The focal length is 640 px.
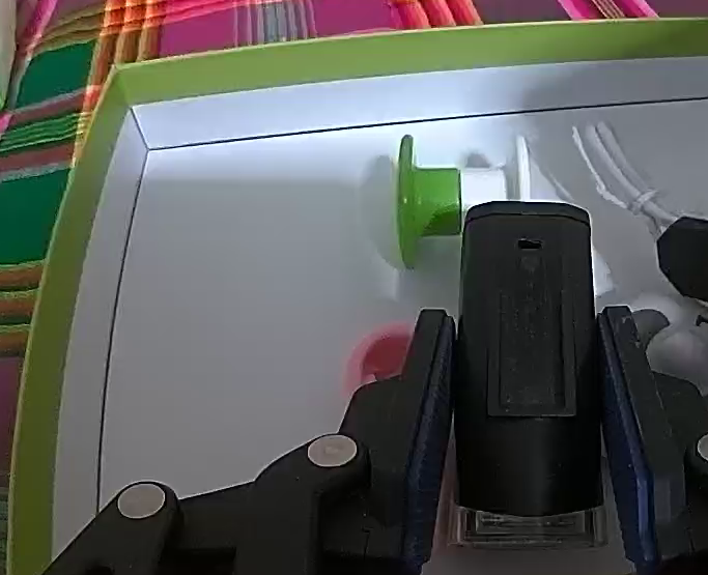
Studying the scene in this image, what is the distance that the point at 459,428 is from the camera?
0.109m

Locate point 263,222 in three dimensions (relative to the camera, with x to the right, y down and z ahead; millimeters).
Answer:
(-26, -18, 180)

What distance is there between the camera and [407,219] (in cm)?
14.6

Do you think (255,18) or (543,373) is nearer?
(543,373)

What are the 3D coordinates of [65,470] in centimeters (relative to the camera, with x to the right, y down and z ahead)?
(-6.5, 4.2, 12.8)

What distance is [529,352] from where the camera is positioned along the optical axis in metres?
0.106

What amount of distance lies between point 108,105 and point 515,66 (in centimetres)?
12.1

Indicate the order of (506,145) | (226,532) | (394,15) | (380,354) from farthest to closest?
(394,15) > (506,145) > (380,354) > (226,532)

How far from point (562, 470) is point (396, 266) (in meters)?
0.080

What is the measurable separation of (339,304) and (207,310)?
0.035 meters

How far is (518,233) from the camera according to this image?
0.389 feet

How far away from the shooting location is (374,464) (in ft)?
0.279

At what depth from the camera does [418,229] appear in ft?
0.486

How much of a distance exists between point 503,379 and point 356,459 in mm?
34

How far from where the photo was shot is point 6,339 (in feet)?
0.555

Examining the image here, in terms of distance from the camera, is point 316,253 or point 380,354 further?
point 316,253

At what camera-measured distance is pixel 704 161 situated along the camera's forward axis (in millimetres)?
173

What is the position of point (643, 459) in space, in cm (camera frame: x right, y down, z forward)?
(3.6, 2.4, 7.6)

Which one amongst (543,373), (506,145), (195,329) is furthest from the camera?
(506,145)

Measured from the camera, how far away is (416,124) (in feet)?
0.632

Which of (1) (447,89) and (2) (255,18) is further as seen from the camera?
(2) (255,18)

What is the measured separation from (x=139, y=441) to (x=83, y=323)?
31 millimetres

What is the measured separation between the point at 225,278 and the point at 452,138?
0.262ft
